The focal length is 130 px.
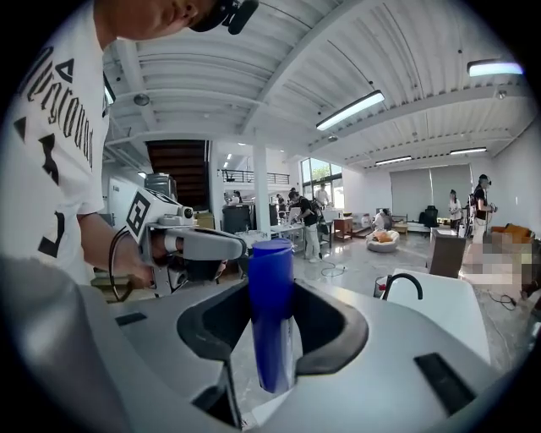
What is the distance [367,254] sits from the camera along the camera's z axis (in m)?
2.619

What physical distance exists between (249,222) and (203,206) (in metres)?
1.343

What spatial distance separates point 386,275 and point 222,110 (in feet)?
13.114

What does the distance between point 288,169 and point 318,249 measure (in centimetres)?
385.2

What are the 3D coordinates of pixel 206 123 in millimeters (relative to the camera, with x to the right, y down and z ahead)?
(-1244, -1770, 1939)

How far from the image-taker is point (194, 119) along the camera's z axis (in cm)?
179.5

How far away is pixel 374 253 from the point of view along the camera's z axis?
8.630ft

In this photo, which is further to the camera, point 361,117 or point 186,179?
point 186,179

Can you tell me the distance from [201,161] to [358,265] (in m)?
4.338

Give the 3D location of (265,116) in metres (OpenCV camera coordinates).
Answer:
(-0.143, -1.916, 2.046)

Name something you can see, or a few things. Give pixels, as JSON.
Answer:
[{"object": "bottle", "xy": [271, 322]}]

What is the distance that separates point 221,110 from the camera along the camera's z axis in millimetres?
1718

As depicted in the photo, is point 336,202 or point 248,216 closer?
point 248,216

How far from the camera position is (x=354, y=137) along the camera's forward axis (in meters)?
2.651

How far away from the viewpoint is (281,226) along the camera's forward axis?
292.4 centimetres

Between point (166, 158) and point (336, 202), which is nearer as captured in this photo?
point (166, 158)

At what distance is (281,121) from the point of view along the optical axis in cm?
222.9

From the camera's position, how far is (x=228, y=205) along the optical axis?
260.0 cm
